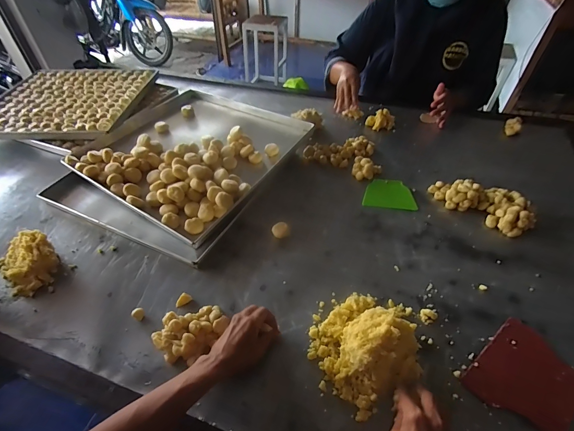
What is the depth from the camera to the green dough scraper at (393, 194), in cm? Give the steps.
Edge pixels: (362, 201), (418, 207)
Actual size across the view ~ 14.4 cm
Size in pixels = sqrt((418 - 362)**2 + (207 - 201)**2) = 56 px
Focal length ~ 310 px
Depth = focal length * actual size / size in pixels = 310 * 14.4 / 56 = 79.7 cm
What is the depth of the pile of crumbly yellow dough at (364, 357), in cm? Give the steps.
Edge pixels: (362, 294), (362, 421)
Actual size across the view ~ 20.8 cm
Size in pixels = 421 - 294 = 127 px
Depth = focal length * actual size / size in pixels = 310 * 20.8 / 127 = 50.8 cm
